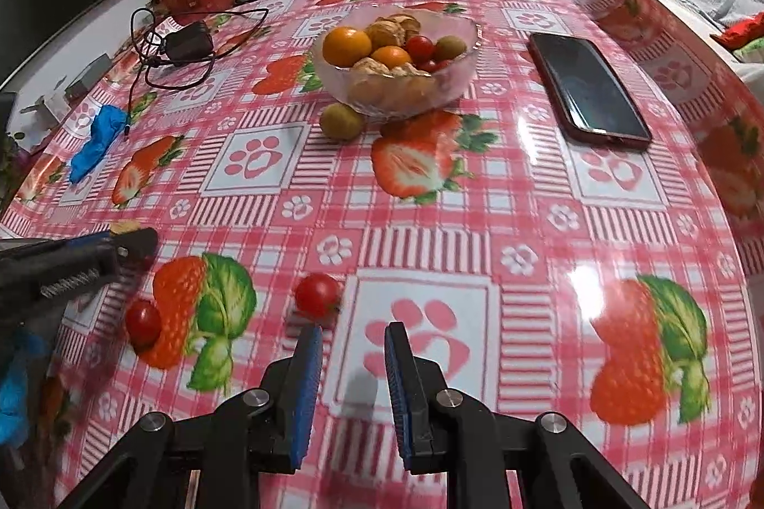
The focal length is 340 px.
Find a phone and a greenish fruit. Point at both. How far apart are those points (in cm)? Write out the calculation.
Phone: pixel (586, 90), depth ≈ 20.2 cm
Greenish fruit: pixel (343, 121), depth ≈ 21.4 cm
Offset in the image plane ≈ 19.3 cm
Depth offset = 21.4 − 20.2 = 1.2 cm
Total distance = √(offset in the image plane² + depth offset²) = √(19.3² + 1.2²) = 19.3 cm
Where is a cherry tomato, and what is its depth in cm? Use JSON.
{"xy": [318, 294], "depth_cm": 15.2}
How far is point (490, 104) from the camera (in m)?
0.223
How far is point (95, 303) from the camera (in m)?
0.201
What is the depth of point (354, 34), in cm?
22.1
